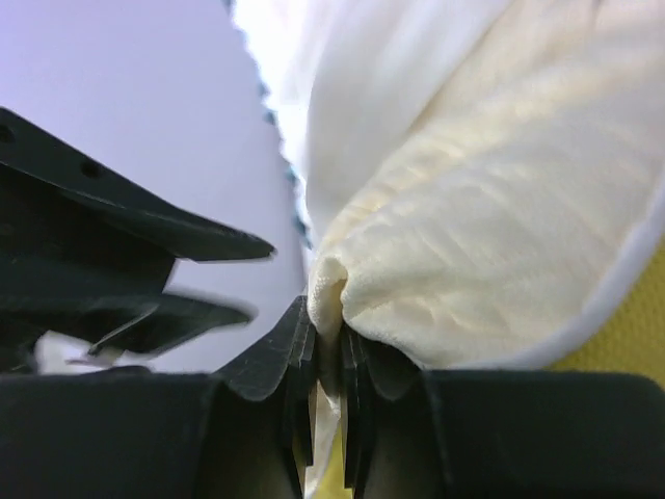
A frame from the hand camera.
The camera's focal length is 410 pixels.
> Is it the case that the spot at pixel column 601, row 403 is closer to the camera than the spot at pixel column 243, row 121? Write 1 for yes and 0 for no.
1
> Which of these is closer to the viewer: the spot at pixel column 218, row 467 or the spot at pixel column 48, row 97?
the spot at pixel column 218, row 467
> Which one's nearer, the spot at pixel column 185, row 327 or the spot at pixel column 70, row 142?
the spot at pixel column 185, row 327
> Give me the range from the camera to the spot at pixel column 166, row 163. A rough figure will do.
746 millimeters
> If you stretched a string from the spot at pixel column 70, row 142 straight to the spot at pixel column 48, row 97, how long would it be? A rough figure will do.
75 millimeters
